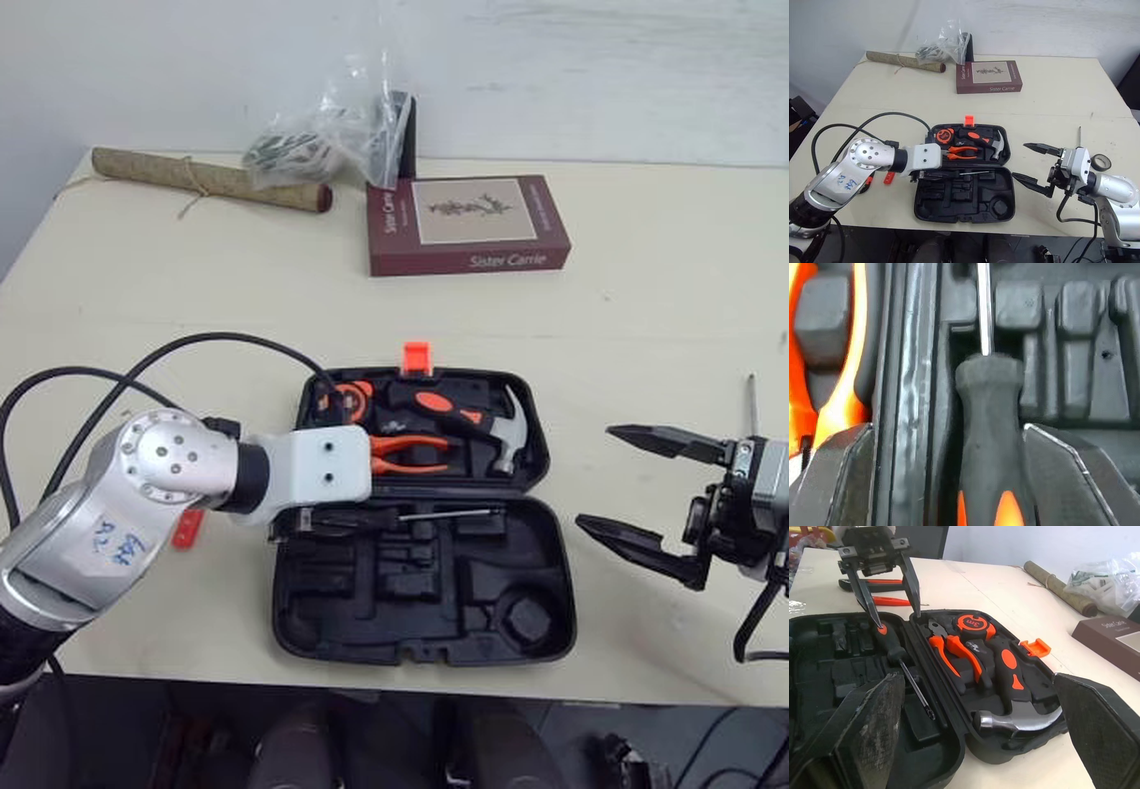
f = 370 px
Say which is nearer to the lens: pixel (1101, 265) or the tool case seen at (909, 378).
the tool case seen at (909, 378)

Does pixel (897, 455) lie beyond 25cm of the camera? Write 1 for yes and 0 for no.
0

So is pixel (1004, 355) further from the camera than 20cm, would you say? Write 1 for yes and 0 for no.
0

which of pixel (1024, 299) and pixel (1044, 441) does the camera see from farther away
pixel (1024, 299)

Does pixel (1021, 376) fall at a range of less than 30cm from the camera? Write 1 for yes and 0 for no.
1

Does pixel (921, 414) fall at a range of less than 30cm from the camera? Write 1 for yes and 0 for no.
1

If you stretched a string from the tool case seen at (909, 378) straight to pixel (897, 455), how long would it be? Round it.
3cm

how far is it pixel (1021, 376) to pixel (1101, 265)
Round it.
6cm

